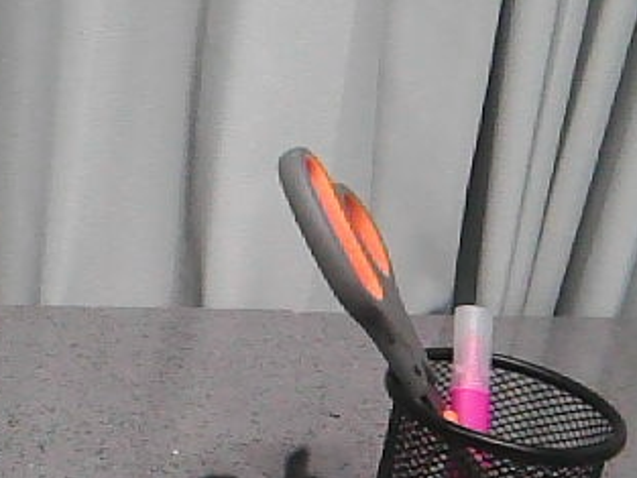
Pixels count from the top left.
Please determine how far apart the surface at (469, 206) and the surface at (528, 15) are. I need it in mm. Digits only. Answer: 154
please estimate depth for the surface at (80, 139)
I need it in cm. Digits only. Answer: 60.3
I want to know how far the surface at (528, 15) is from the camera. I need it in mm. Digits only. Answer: 753
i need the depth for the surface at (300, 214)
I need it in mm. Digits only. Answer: 365
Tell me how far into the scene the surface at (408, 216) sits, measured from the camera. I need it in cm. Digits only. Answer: 78.2
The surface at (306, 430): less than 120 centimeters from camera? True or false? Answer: True.
